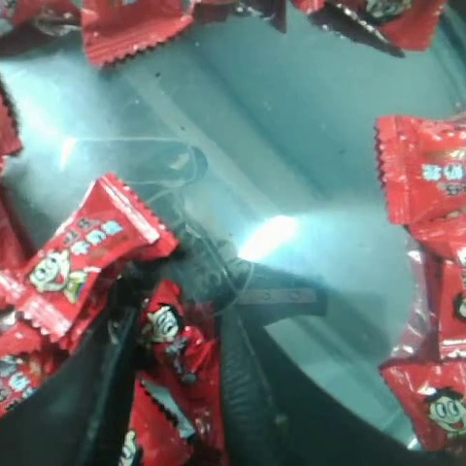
How far above or below the gripper's pointing line does the red candy at (439, 164) sit in the in-hand camera?
[A] up: 4 cm
[B] down: 4 cm
=> A
What left-right shift would put the TCP in line with the red candy at (439, 164)?
[A] right: 7 cm
[B] left: 7 cm
=> A
Tell me the along-axis distance from the gripper's tips to the red candy at (439, 164). Roughly is fine.
=> 2 cm
